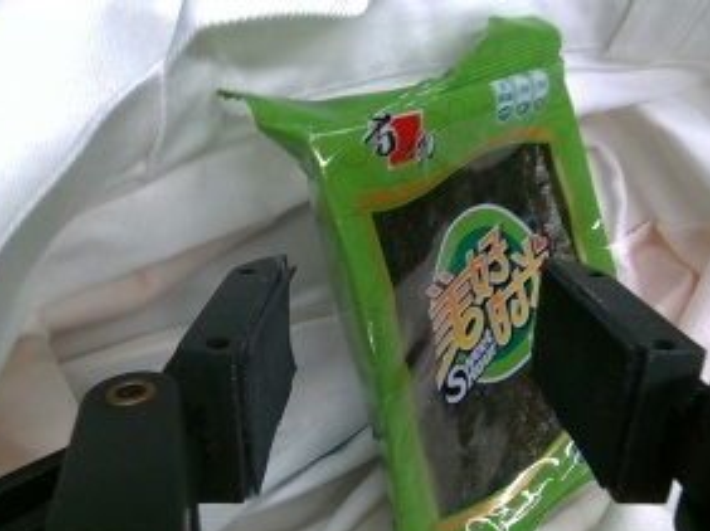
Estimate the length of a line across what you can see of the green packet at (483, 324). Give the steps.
True span ≈ 12.6 cm
Endpoints: (401, 89), (549, 509)
Span in pixels = sqrt((549 - 401)^2 + (509 - 89)^2) = 445 px
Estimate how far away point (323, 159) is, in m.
0.118
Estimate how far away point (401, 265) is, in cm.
13.5
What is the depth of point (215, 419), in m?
0.080
